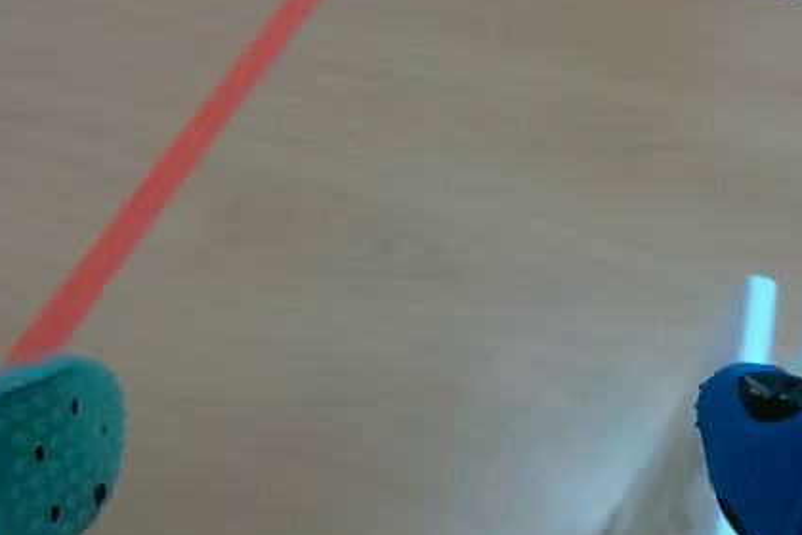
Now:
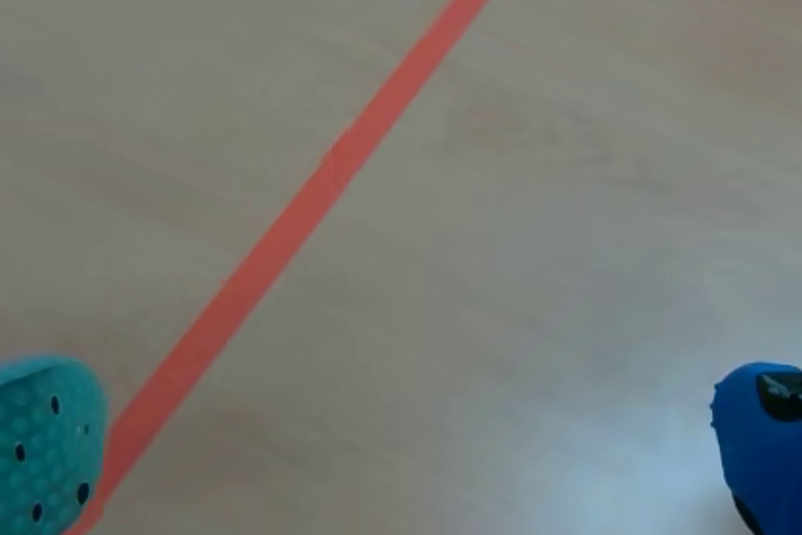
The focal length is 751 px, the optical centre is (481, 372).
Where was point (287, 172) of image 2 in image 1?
[24, 303]
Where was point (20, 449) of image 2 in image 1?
on the gripper
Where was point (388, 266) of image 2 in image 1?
[136, 397]
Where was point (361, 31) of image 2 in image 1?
[117, 137]
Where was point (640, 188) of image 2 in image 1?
[424, 271]
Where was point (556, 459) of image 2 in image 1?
out of view
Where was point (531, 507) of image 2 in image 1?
out of view
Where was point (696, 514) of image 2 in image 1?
out of view
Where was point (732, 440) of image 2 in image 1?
on the gripper
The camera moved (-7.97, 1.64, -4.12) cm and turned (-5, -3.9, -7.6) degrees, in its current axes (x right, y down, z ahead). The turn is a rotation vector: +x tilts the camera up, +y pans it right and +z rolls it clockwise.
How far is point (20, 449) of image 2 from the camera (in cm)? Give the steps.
Same point in image 1: it moves with the camera, so can't triangulate
Depth by eye ≈ 9.5 cm
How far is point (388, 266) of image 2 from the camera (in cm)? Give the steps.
Same point in image 1: (136, 397)
Lens distortion: small
With the camera's turn undone = (136, 397) rotated by (5, 3.9, 7.6) degrees = (199, 290)
Disparity in x = 199 - 388 = -189 px
Pixels from centre = 199 - 481 = -282 px
Depth = (focal length * move right - pixels from centre * move ahead) / disparity = (751 * (-7.97) - (-282) * (-4.12)) / (-189) = (-5985.47 - 1161.84) / (-189) = -7147.31 / (-189) = 37.8 cm
